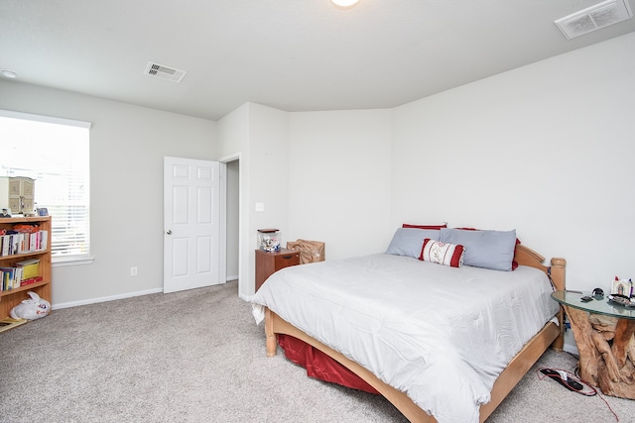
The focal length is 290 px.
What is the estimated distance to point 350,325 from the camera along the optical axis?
5.37 feet

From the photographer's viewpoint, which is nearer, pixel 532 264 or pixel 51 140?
pixel 532 264

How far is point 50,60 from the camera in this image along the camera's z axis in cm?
269

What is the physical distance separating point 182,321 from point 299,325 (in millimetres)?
1717

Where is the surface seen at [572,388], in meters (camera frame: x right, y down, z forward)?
(1.68, 1.17, 1.90)

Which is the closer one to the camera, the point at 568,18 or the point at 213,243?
the point at 568,18

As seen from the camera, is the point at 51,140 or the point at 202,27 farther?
the point at 51,140

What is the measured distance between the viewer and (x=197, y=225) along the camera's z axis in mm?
4289

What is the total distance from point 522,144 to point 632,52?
3.01 ft

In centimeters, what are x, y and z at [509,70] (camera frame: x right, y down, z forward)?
(188, -138, 283)

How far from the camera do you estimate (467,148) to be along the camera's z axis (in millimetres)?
3154

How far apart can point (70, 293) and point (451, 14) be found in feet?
15.7

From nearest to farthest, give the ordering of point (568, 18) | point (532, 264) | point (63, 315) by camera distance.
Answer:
point (568, 18)
point (532, 264)
point (63, 315)

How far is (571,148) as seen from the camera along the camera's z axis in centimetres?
247

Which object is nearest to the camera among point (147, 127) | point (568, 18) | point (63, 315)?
point (568, 18)

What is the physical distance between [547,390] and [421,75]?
2838 millimetres

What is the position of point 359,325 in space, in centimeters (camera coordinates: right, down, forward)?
(23, 63, 159)

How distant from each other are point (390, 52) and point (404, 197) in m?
1.80

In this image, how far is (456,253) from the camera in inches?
103

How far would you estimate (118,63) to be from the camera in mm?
2750

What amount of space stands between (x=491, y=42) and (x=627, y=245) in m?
1.90

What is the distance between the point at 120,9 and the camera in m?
1.99

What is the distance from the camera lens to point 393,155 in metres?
3.91
